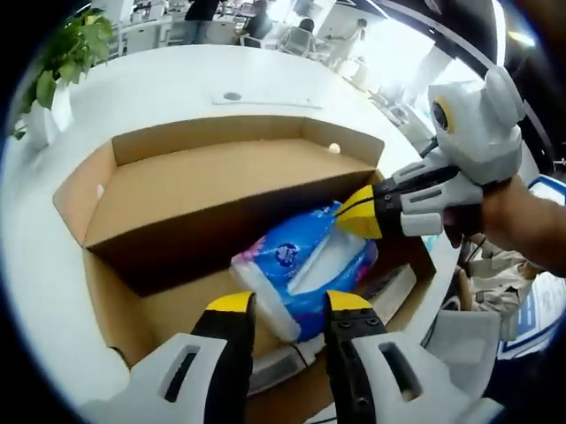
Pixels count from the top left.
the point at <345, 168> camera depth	190 millimeters.
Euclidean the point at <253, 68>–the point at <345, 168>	525 millimeters.
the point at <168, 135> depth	182 millimeters.
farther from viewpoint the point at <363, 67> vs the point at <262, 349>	The point at <363, 67>.
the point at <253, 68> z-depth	464 millimeters.
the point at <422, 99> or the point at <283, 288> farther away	The point at <422, 99>.
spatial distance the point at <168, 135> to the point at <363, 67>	4650 millimeters.
